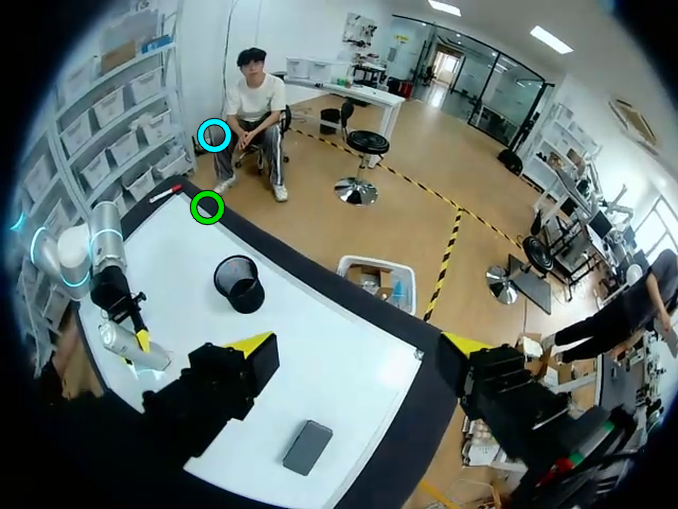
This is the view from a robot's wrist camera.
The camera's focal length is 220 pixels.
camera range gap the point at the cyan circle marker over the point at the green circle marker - 80 centimetres
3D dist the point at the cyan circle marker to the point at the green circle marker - 134 centimetres
